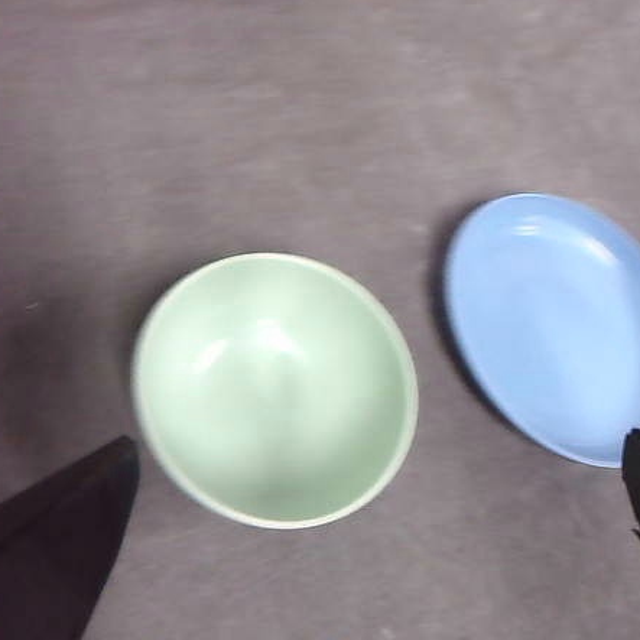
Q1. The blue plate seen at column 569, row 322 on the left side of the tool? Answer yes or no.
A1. no

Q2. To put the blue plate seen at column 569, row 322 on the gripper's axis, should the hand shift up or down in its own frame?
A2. down

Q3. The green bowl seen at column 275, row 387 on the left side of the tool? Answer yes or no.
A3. yes

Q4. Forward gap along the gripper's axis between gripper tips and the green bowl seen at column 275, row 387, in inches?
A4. 8.8 inches

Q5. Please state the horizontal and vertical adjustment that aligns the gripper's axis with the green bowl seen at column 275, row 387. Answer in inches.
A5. 2.5 inches to the left, 4.3 inches down

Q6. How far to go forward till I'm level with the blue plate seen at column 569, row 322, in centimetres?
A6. 33.5 centimetres

